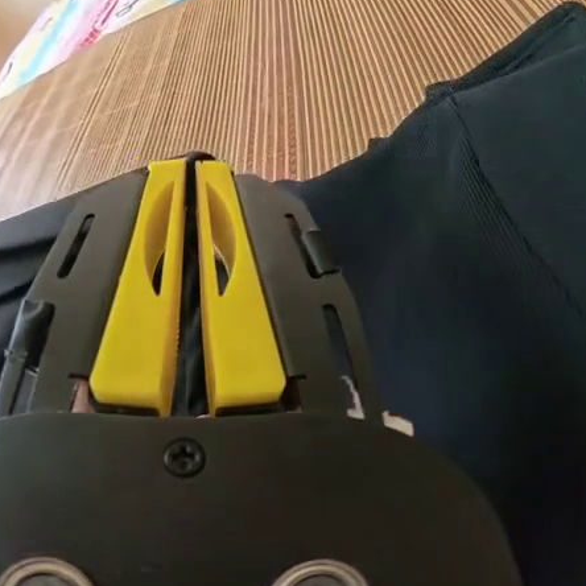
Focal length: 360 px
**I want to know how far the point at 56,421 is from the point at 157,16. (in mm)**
1045

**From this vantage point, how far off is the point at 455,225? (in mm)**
199

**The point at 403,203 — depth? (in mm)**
239

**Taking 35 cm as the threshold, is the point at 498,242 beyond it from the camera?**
no

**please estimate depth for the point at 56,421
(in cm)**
5.0

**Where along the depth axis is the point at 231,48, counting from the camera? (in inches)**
22.0

